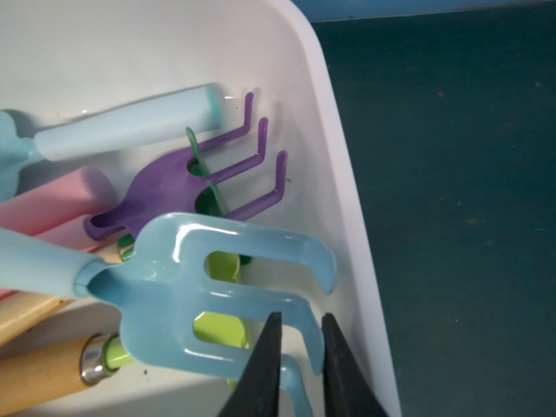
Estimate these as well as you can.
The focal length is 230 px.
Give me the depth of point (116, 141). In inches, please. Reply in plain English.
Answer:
Measured from the camera, point (116, 141) is 6.1 inches away.
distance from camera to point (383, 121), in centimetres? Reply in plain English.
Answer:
Along the camera's viewing axis, point (383, 121) is 17.3 centimetres out.
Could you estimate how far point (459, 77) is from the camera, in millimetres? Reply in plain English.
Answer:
Point (459, 77) has a depth from the camera of 182 millimetres.
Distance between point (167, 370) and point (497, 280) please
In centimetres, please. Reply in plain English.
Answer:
Point (167, 370) and point (497, 280) are 21.5 centimetres apart.
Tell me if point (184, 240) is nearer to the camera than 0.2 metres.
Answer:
Yes.
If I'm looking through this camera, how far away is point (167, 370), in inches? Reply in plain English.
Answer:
Point (167, 370) appears at a camera distance of 5.4 inches.
